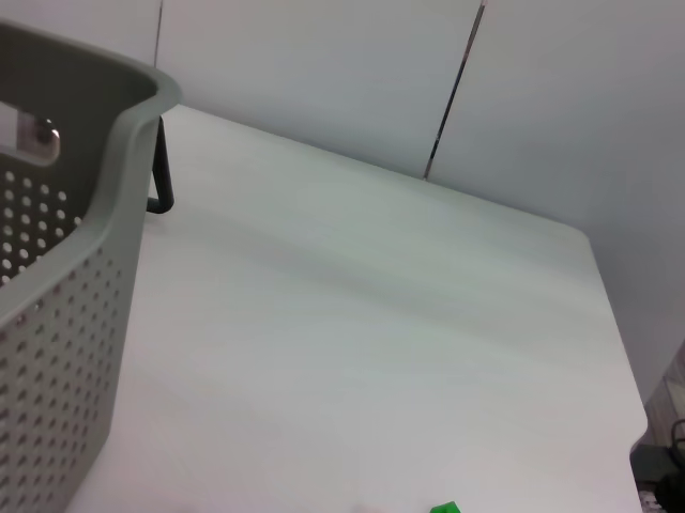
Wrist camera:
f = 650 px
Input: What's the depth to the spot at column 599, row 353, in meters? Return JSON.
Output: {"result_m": 0.567}
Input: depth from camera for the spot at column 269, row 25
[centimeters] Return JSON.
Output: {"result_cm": 81.6}
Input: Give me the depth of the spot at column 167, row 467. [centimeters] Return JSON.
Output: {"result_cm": 34.1}
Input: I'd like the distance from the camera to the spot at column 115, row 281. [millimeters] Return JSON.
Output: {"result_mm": 274}
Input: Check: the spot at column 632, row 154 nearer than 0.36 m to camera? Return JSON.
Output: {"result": false}
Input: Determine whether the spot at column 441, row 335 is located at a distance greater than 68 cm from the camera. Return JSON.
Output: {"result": false}
